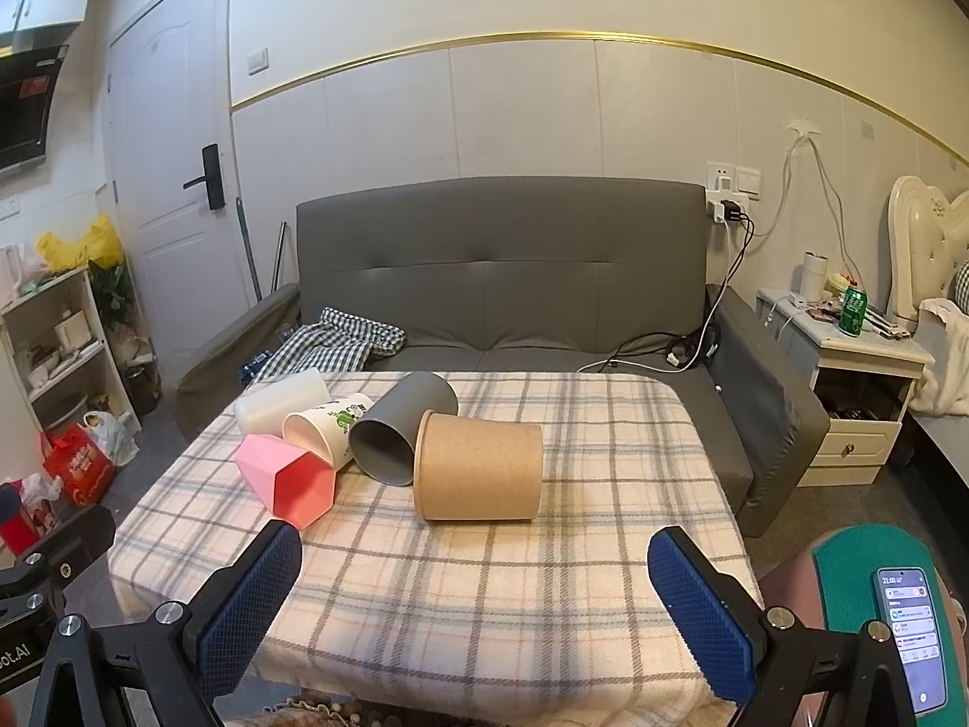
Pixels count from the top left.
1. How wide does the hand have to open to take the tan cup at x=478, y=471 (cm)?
8.6cm
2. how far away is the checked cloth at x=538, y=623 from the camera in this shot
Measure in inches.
9.4in
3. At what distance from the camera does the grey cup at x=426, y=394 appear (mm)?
378mm
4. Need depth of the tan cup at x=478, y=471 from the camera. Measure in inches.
11.0in
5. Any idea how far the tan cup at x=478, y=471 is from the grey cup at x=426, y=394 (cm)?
12.1cm
